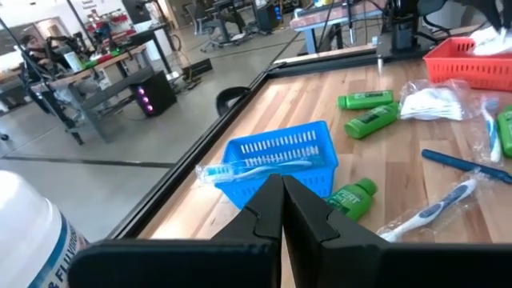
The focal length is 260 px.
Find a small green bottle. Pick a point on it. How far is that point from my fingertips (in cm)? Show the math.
Where the fingertips would meet: pixel (281, 191), depth ≈ 11.0 cm
Small green bottle: pixel (350, 200), depth ≈ 28.8 cm
Forward = object depth - fingertip depth = 28.8 - 11.0 = 17.8 cm
Right of the fingertips ≈ 9.4 cm
Down from the fingertips ≈ 4.1 cm
Total distance = sqrt(forward^2 + right^2 + down^2) = sqrt(17.8^2 + 9.4^2 + 4.1^2) = 20.5 cm
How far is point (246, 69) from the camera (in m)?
4.05
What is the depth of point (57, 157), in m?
3.20
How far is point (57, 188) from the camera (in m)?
2.50
